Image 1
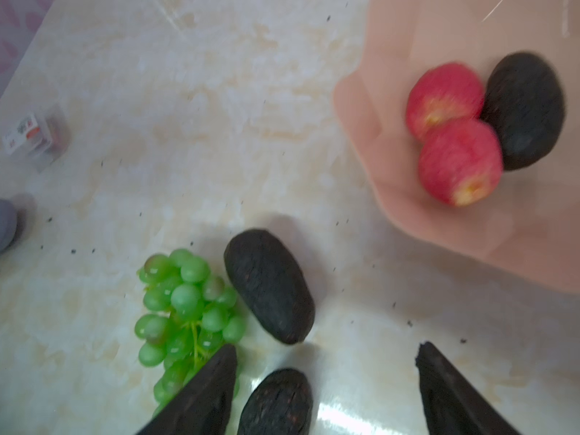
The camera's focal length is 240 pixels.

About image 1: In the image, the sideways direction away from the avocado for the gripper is left.
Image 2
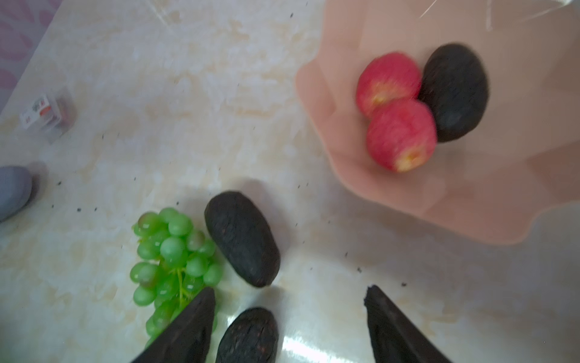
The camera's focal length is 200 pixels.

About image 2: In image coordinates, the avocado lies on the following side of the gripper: right.
